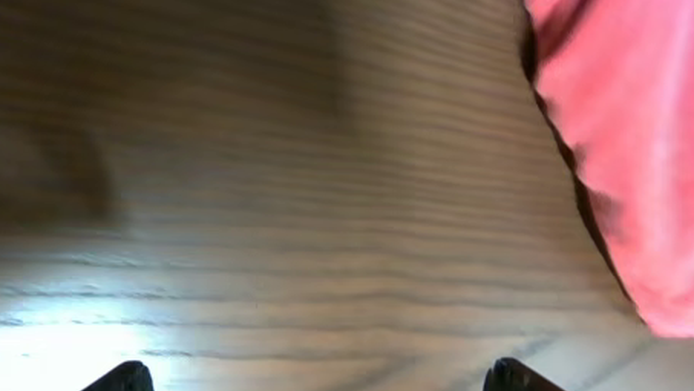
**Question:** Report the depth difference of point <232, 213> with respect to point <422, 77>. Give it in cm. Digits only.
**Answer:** -2.4

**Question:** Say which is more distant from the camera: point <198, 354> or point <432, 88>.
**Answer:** point <432, 88>

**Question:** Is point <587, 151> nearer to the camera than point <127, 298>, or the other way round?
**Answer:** point <127, 298>

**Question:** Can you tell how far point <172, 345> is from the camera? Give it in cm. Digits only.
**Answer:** 13.6

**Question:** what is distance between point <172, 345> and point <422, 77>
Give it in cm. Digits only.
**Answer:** 11.1

